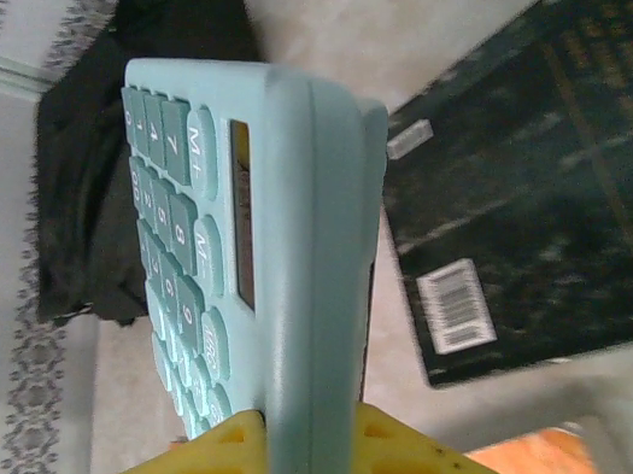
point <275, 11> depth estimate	0.413 meters
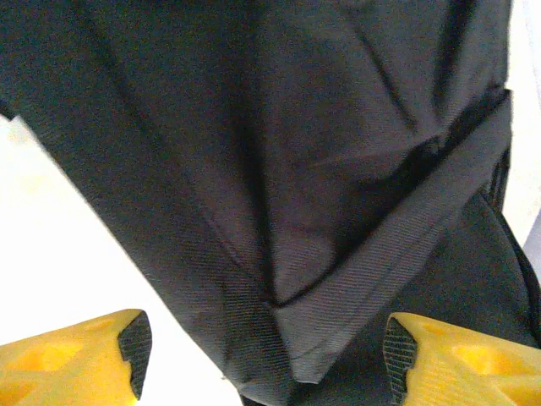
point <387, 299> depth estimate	0.143 meters
